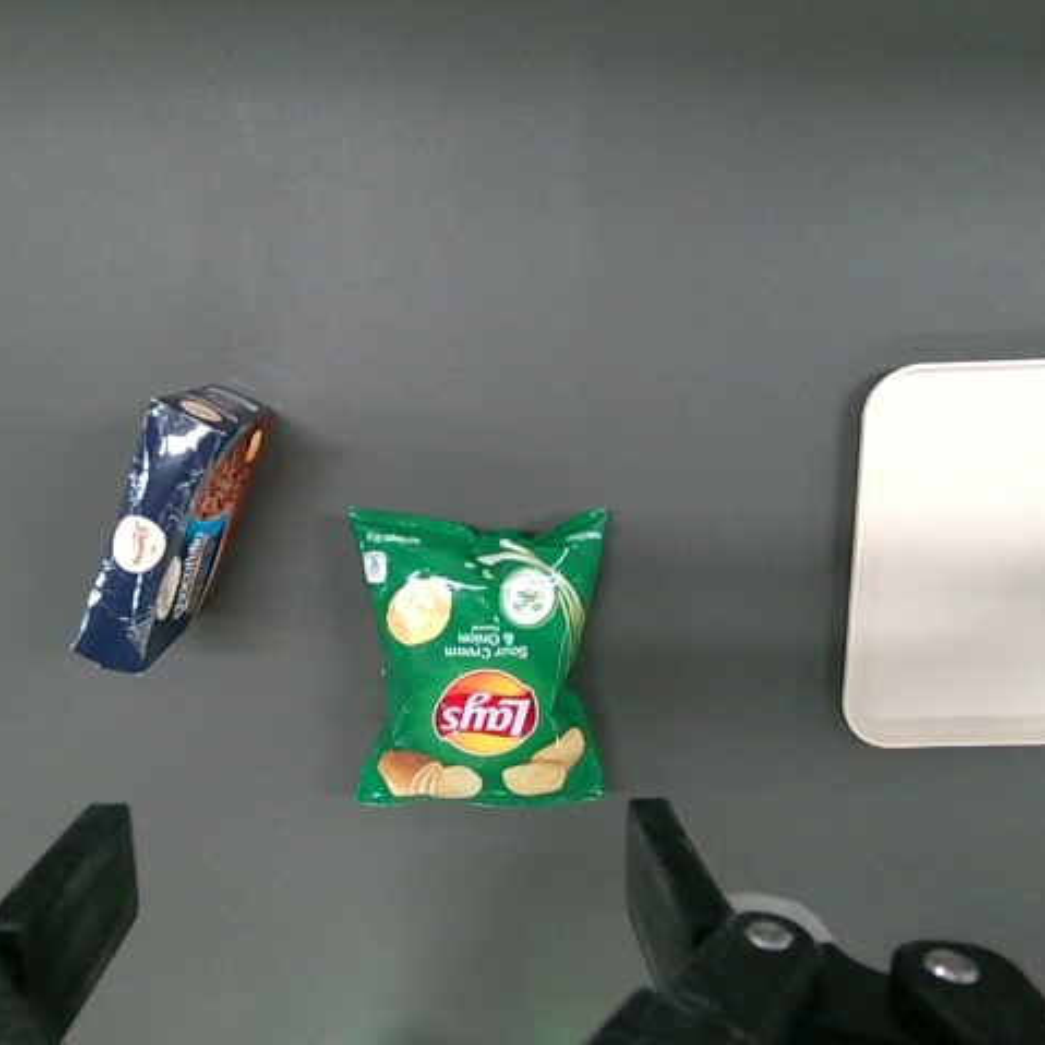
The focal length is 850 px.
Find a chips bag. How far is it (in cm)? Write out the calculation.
Location: (481, 651)
Endpoints: (479, 531), (479, 803)
Apparent span = 803 - 531 = 272 px
True span ≈ 17.6 cm
Depth = focal length * true span / apparent span = 850 * 17.6 / 272 = 55.0 cm
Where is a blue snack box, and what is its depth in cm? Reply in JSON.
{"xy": [173, 526], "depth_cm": 45.2}
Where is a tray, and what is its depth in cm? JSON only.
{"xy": [998, 544], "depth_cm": 55.4}
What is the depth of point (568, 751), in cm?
54.0
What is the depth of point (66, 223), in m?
0.518
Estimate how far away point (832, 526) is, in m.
0.555
